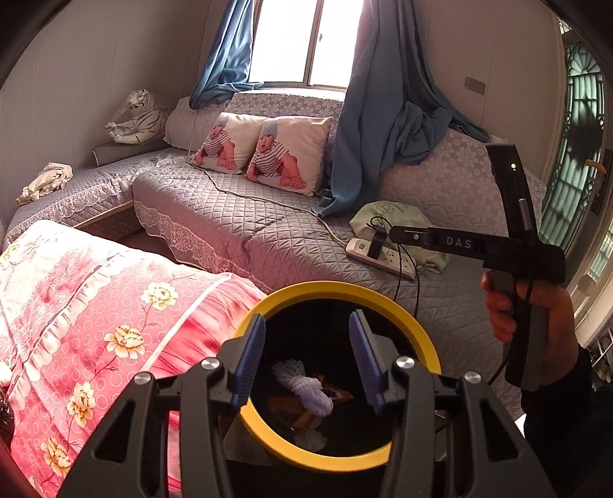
[request] Give a pixel on a draped blue curtain, and its distance along the optical axis in millimeters. Answer in JSON.
[reply] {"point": [383, 134], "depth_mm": 871}
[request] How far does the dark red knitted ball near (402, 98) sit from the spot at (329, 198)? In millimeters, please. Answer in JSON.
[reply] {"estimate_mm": null}
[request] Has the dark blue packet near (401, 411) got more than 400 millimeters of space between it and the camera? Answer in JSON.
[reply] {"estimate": null}
